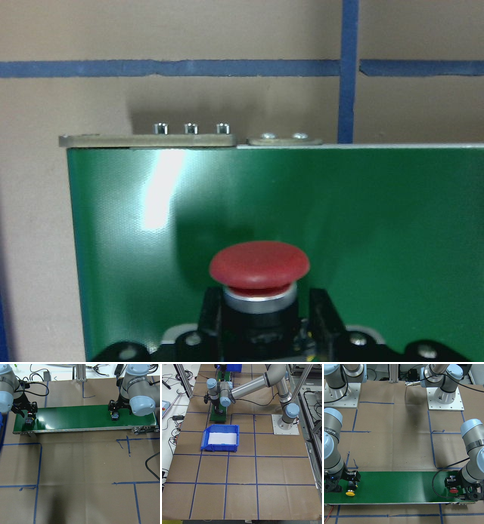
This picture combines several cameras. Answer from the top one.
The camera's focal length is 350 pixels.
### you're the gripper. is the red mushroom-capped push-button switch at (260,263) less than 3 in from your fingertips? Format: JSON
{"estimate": true}

